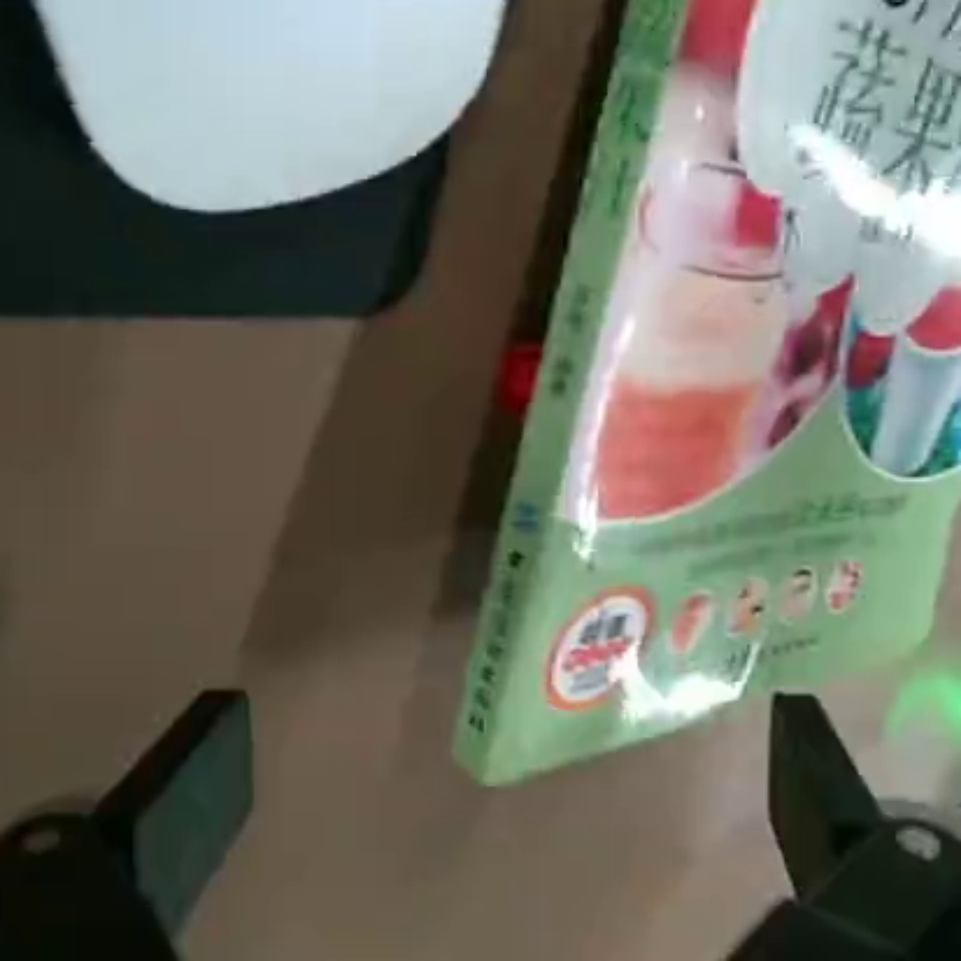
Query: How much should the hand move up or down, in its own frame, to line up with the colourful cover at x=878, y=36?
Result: Up by 4.8 in.
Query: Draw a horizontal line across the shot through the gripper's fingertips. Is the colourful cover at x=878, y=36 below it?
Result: No.
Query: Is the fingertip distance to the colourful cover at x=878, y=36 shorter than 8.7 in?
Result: Yes.
